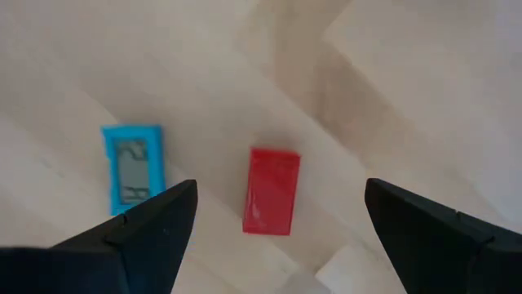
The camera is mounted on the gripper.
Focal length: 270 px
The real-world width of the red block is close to 33 mm.
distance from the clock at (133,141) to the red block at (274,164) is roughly 98 mm
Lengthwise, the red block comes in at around 61 mm.
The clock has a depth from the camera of 180 mm.
